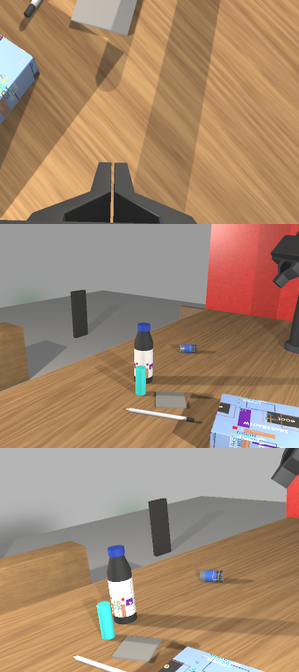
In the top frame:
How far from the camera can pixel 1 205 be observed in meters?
0.372

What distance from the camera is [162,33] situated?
1.448 ft

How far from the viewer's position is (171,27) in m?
0.444

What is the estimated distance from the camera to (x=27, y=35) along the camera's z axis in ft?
1.379

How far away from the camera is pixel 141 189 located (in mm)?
395

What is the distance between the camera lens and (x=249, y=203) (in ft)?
1.332

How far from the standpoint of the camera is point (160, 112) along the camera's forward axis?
1.371ft

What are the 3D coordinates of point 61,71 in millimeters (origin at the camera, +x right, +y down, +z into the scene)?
(-91, -43, 415)

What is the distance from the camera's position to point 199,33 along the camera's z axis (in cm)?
44.7

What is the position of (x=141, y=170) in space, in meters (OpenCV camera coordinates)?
(-0.008, 0.058, 0.400)

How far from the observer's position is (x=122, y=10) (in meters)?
0.438
